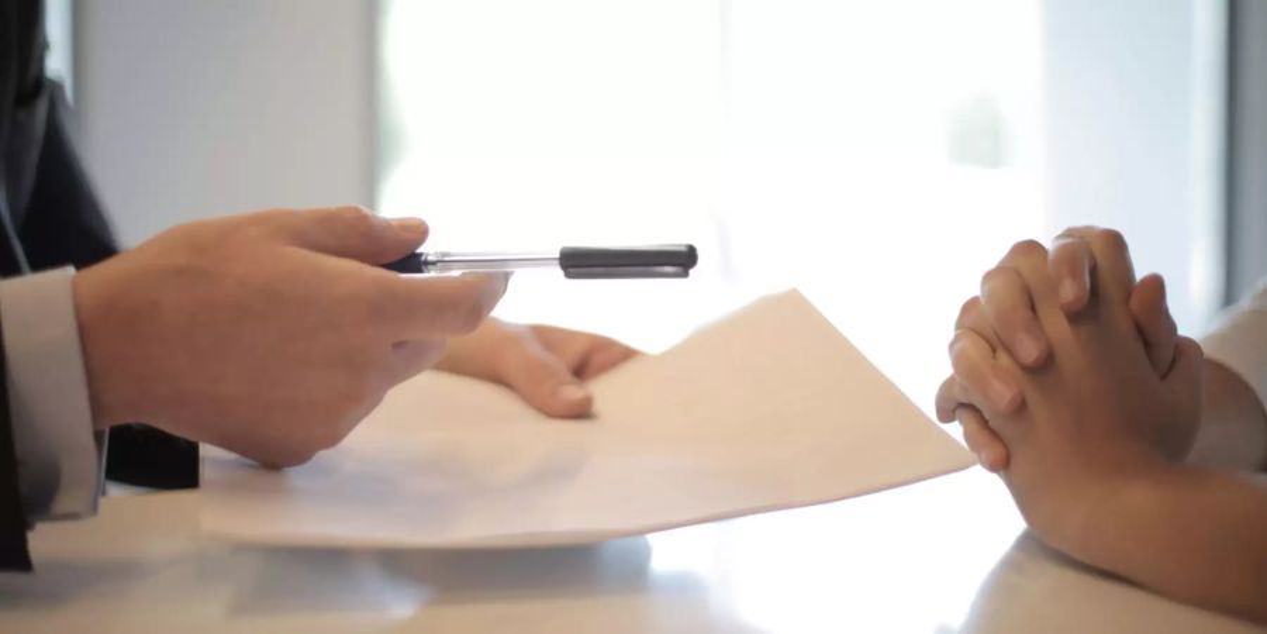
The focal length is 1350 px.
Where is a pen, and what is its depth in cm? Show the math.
Position in the image: (563, 261)
Edges: (383, 266), (696, 261)
Apparent size = √((696 - 383)² + (266 - 261)²) = 313 px
Real size ≈ 12.5 cm
Depth = focal length · real size / apparent size = 1350 · 12.5 / 313 = 53.9 cm
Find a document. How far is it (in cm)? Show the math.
Position in the image: (613, 461)
Edges: (202, 512), (911, 405)
Apparent size = √((911 - 202)² + (512 - 405)²) = 717 px
Real size ≈ 27.3 cm
Depth = focal length · real size / apparent size = 1350 · 27.3 / 717 = 51.4 cm
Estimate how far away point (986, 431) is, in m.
0.517
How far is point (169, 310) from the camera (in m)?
0.472
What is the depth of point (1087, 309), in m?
0.501
